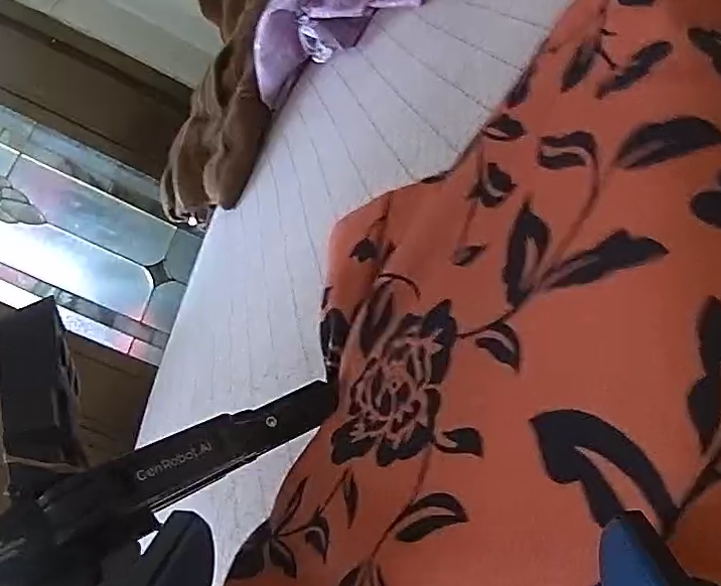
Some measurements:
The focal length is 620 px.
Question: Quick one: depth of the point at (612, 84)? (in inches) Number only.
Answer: 7.3

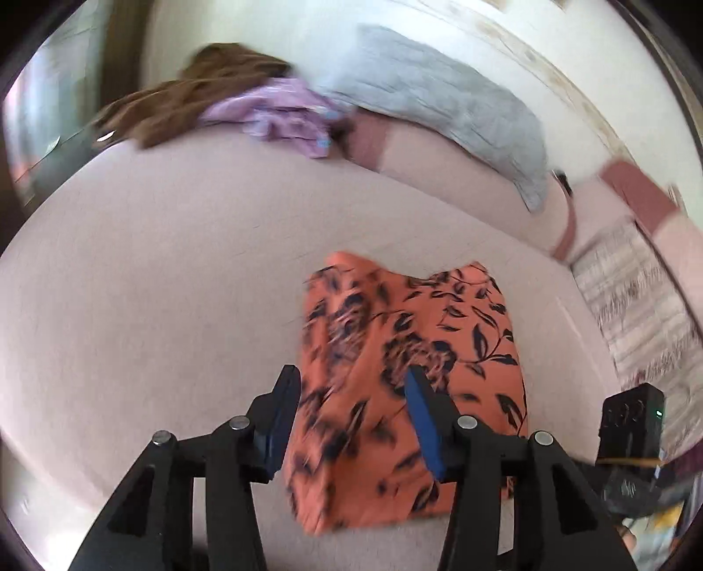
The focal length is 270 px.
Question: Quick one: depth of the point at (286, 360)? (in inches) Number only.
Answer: 9.6

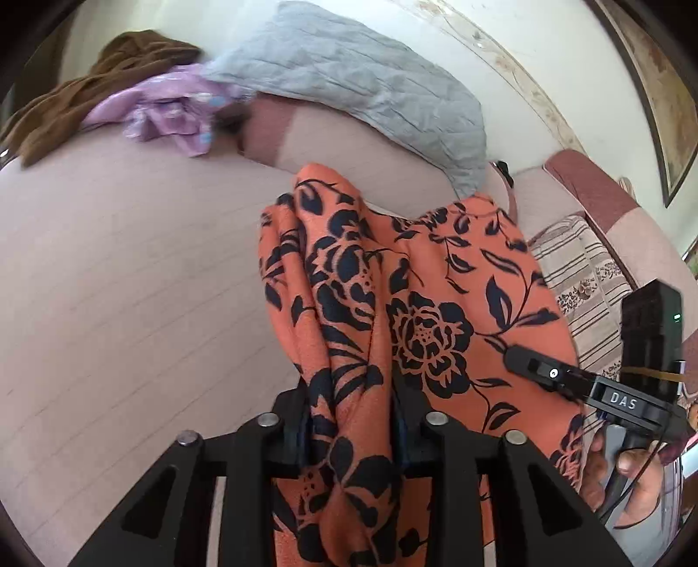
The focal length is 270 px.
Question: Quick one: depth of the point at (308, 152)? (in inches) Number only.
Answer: 19.9

